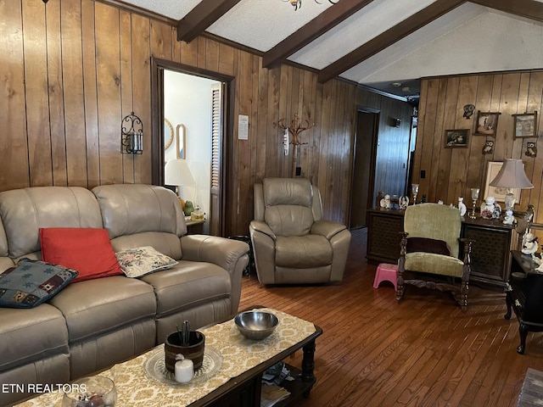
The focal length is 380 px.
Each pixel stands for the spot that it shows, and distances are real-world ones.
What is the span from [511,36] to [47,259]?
206 inches

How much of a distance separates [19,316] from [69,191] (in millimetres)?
1056

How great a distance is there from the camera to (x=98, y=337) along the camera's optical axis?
2066mm

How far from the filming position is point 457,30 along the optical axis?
4.86 metres

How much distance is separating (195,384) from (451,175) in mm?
4631

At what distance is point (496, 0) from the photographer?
385 centimetres

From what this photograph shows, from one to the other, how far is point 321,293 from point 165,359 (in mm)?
2268

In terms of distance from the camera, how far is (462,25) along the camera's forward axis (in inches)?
189

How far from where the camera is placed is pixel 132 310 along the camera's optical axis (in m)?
2.17

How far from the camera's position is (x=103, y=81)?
3014 mm

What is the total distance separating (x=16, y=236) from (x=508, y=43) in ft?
17.4

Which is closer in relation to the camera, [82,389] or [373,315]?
[82,389]

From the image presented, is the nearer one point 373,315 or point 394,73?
point 373,315

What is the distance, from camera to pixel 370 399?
2082mm

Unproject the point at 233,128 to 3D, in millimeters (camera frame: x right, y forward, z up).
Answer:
(-407, 4121, 810)

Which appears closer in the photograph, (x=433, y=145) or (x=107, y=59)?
(x=107, y=59)

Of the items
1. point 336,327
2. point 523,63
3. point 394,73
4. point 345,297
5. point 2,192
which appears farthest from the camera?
point 394,73

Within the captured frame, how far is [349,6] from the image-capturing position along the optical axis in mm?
3650

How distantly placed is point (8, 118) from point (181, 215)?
1386mm

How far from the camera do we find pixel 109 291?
2.15 m

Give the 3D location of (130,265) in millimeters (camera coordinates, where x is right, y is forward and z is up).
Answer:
(-926, 2506, -409)

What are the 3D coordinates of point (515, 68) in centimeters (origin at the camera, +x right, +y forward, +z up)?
(287, 449, 159)

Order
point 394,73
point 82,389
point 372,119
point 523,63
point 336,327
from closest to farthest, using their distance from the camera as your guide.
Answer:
point 82,389
point 336,327
point 523,63
point 394,73
point 372,119
